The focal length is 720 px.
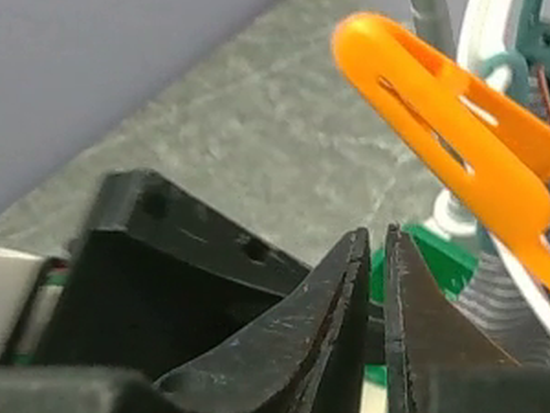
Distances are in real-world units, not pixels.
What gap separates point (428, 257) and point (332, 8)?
0.43 metres

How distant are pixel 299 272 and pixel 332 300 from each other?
0.392 feet

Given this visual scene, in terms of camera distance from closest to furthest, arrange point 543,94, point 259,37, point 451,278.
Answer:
point 543,94 → point 451,278 → point 259,37

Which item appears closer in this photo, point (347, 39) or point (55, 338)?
point (347, 39)

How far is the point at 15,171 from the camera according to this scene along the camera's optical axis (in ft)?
2.80

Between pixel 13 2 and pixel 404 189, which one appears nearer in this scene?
pixel 404 189

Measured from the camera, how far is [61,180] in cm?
85.8

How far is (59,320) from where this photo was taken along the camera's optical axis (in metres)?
0.20

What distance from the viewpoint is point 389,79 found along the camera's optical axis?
0.15 m

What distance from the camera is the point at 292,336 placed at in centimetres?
9.2

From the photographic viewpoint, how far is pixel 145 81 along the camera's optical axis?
0.90 meters

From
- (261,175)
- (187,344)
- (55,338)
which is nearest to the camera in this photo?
(55,338)

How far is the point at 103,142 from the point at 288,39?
24.7 centimetres

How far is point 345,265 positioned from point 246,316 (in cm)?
10.6

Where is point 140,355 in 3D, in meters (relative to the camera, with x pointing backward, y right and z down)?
(-0.211, -0.036, 0.041)

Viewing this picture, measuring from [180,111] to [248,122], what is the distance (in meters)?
0.10

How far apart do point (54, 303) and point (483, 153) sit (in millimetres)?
119

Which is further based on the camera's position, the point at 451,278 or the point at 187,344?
the point at 451,278

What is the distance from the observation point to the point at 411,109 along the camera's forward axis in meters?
0.15

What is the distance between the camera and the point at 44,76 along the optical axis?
82.1 cm

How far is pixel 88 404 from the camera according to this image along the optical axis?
36 mm

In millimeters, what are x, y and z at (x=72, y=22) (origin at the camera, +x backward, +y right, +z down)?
(-809, -214, -198)

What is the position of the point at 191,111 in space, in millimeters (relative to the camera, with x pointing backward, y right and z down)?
(-855, -93, -111)
